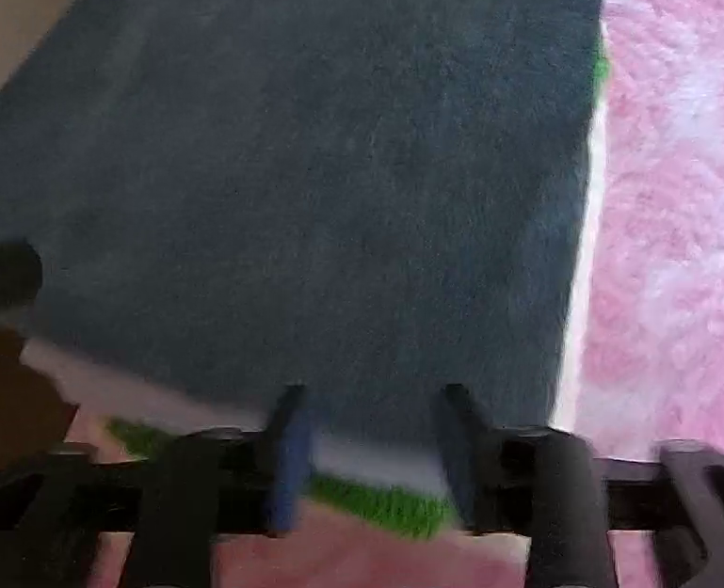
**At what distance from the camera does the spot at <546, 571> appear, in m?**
0.067 m.

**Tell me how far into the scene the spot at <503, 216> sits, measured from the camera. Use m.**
0.226 m.

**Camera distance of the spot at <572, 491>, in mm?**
82 mm.

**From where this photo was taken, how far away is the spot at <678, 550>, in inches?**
2.9 in.

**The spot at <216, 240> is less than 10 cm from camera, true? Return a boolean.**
False

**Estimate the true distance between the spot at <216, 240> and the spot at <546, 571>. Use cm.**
19.8 cm.

